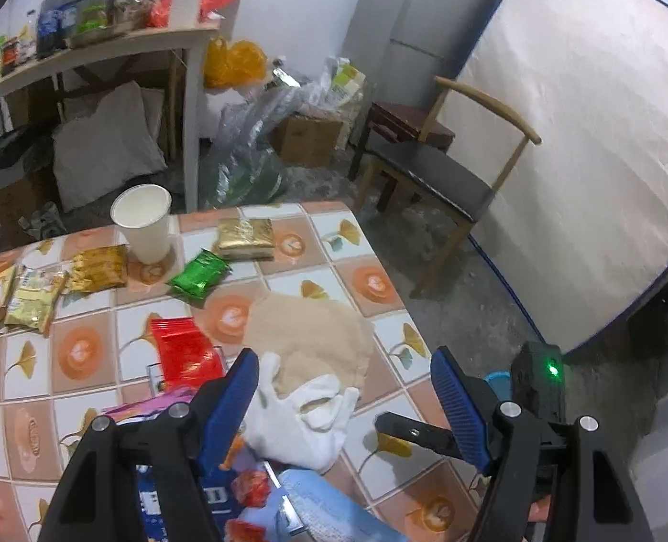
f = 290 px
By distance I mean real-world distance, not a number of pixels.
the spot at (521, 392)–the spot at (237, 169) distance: 1.14 m
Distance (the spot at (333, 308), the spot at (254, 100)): 1.26 m
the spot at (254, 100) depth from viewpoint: 1.20 m
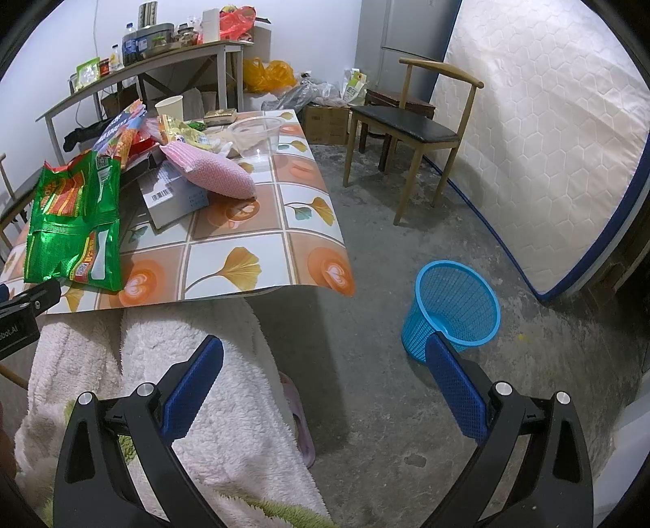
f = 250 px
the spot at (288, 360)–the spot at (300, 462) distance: 0.43 m
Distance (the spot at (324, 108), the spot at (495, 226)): 1.23 m
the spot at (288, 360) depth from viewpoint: 0.64 m
